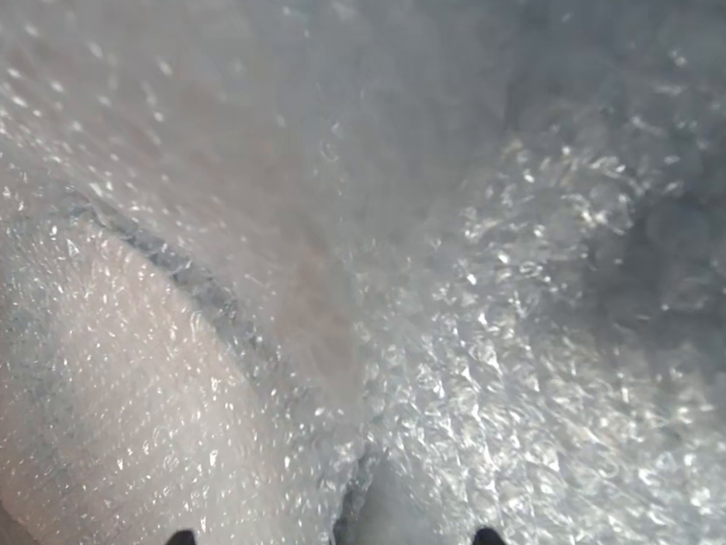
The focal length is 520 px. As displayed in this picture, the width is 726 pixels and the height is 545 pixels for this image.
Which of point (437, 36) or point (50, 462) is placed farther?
point (50, 462)

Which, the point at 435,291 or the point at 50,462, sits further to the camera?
the point at 50,462

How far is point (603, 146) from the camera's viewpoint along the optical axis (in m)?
0.103

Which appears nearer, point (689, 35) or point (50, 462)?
point (689, 35)

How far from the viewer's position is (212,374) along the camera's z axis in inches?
7.49

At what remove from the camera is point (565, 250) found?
114 millimetres

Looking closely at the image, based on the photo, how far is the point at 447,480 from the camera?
0.159 metres

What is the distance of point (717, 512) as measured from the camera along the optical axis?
0.117 metres

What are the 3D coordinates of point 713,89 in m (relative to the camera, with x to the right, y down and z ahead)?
(0.059, -0.029, 0.091)

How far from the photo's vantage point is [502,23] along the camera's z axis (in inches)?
4.13

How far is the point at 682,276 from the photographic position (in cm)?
10.4

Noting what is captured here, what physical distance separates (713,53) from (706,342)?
0.164ft

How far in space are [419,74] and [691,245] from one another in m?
0.064

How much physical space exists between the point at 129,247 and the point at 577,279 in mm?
149

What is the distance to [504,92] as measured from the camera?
109mm

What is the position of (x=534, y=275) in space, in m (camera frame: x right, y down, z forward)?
(0.038, 0.000, 0.121)

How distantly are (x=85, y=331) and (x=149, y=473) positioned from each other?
0.064 m

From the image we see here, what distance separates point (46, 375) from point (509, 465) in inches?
8.41

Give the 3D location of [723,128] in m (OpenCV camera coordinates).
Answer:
(0.061, -0.023, 0.092)

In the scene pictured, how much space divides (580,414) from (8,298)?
9.57 inches

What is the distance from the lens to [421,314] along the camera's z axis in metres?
0.142

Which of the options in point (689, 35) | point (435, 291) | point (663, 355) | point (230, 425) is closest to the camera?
point (689, 35)

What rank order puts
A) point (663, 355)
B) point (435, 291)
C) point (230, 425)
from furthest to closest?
point (230, 425), point (435, 291), point (663, 355)
